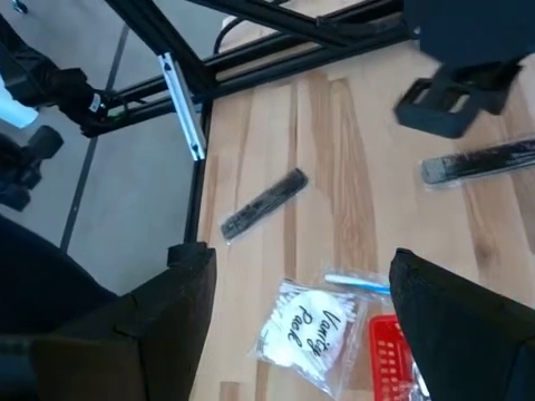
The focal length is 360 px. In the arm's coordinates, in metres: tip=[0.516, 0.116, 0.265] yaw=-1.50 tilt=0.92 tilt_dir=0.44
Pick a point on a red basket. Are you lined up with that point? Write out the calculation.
Red basket: at (391, 355)
Going straight down, the gripper lands at: (409, 347)
Gap right in the picture ~ -0.015 m
Gap up in the picture ~ -0.008 m
Picture right, in the arm's axes = (cos(yaw), sin(yaw)) = (cos(-1.50), sin(-1.50)) = (0.071, -0.997)
Picture up, in the arm's axes = (-sin(yaw), cos(yaw)) = (0.997, 0.071)
Move = gap right * picture right + gap up * picture up = -0.015 * (0.071, -0.997) + (-0.008) * (0.997, 0.071) = (-0.009, 0.014) m
Goal = tip + move = (0.516, 0.116) + (-0.009, 0.014) = (0.507, 0.130) m
Distance to move = sqrt((-0.009)**2 + 0.014**2) = 0.017 m
Lined up (within 0.02 m)? 0.017 < 0.02, so yes
